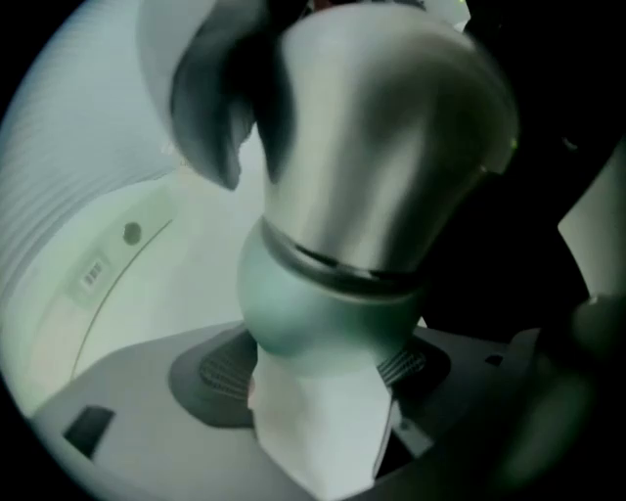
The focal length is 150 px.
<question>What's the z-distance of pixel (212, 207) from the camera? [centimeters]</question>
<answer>22.4 centimeters</answer>
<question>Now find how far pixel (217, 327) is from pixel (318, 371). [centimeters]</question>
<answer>5.5 centimeters</answer>
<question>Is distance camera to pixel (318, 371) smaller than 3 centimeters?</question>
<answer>no</answer>
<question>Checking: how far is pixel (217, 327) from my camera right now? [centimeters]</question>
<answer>6.1 centimeters</answer>
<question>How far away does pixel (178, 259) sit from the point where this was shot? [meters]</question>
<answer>0.135 meters</answer>
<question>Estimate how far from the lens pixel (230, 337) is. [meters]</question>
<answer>0.057 meters</answer>
